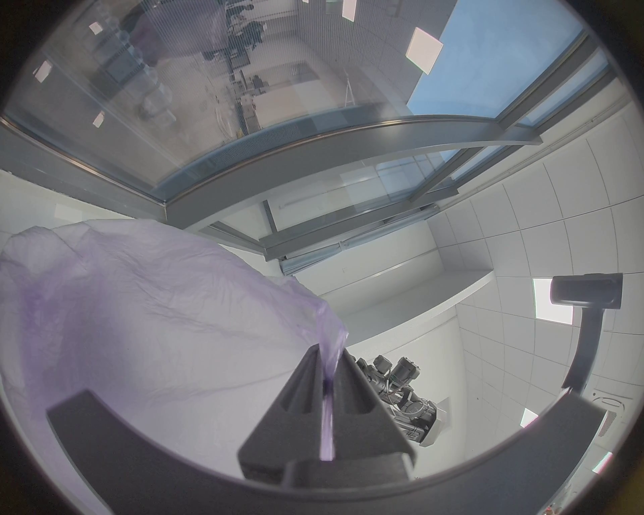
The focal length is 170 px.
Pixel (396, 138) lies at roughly 0.549 metres from the camera.
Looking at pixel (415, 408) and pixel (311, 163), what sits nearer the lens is pixel (415, 408).
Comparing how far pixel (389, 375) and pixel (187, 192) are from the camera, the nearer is pixel (389, 375).
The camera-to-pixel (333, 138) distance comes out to 0.559 metres.
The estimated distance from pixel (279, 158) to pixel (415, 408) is 0.851 metres.
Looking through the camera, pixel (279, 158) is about 0.548 metres away.
